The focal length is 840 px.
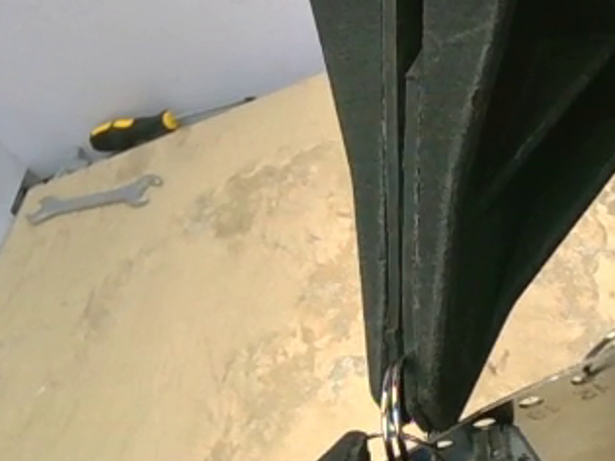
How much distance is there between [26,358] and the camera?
734 millimetres

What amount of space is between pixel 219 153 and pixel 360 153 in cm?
65.8

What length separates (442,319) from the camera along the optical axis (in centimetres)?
13.4

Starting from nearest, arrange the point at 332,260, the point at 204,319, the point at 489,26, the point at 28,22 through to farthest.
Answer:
the point at 489,26 < the point at 332,260 < the point at 204,319 < the point at 28,22

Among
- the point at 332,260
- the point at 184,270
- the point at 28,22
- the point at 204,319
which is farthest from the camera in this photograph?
the point at 28,22

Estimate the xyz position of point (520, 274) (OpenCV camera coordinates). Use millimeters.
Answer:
(40, 8, 153)

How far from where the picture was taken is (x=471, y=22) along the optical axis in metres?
0.126

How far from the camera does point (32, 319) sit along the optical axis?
771mm

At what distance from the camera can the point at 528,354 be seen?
0.448 m

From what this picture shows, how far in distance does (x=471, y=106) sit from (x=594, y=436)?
0.232ft

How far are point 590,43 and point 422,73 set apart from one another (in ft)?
0.135

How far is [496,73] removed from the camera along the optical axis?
0.129 meters

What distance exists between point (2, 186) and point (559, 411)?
2.981 feet

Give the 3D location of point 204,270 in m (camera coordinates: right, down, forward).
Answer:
(-0.076, 0.032, 0.678)

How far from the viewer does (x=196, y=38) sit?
852mm

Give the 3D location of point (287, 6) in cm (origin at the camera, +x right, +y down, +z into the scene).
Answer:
(-1.3, -20.4, 80.8)

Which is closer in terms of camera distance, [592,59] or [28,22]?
[592,59]

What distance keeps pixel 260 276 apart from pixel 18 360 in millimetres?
237

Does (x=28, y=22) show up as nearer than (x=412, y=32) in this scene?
No

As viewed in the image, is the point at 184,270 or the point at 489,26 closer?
the point at 489,26

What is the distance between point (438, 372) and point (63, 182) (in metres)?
0.832

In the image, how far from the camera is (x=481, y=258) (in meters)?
0.143

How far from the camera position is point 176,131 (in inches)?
34.03
